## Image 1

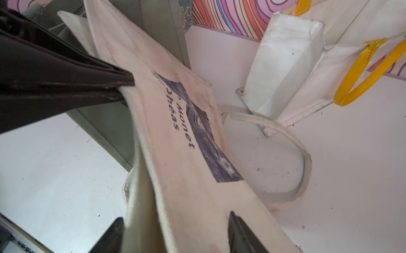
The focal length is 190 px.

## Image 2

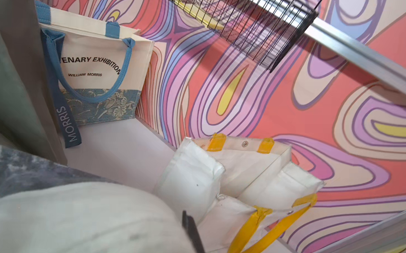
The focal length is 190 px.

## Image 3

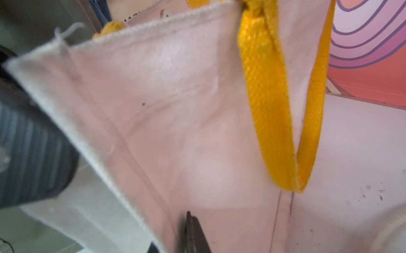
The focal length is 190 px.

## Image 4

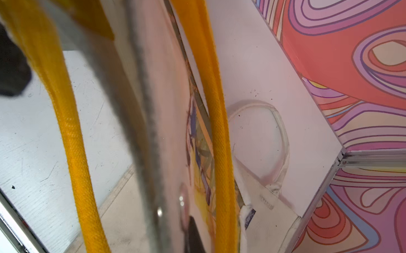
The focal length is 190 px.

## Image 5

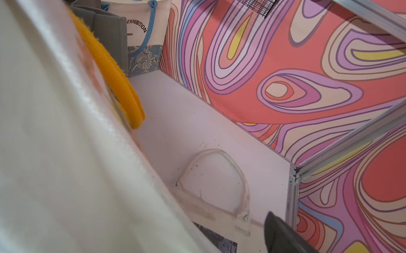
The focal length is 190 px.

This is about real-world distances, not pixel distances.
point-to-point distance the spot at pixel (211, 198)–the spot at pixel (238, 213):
0.081 m
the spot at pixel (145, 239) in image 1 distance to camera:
0.081 m
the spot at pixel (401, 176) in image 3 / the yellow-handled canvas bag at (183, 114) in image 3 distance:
0.343 m
